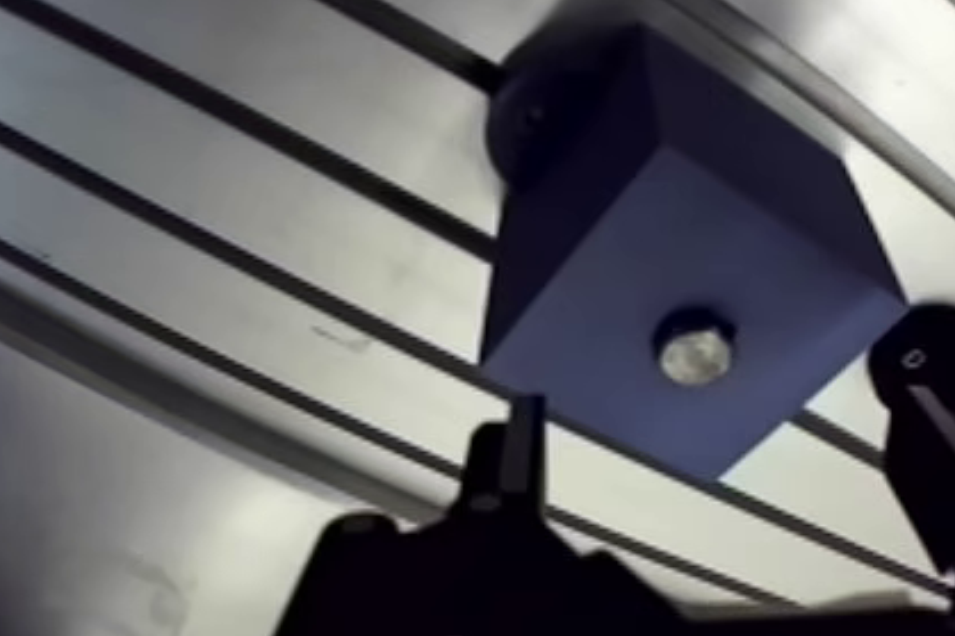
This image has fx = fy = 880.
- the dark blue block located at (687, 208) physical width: 9.9 cm
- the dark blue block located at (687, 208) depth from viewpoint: 17.9 cm
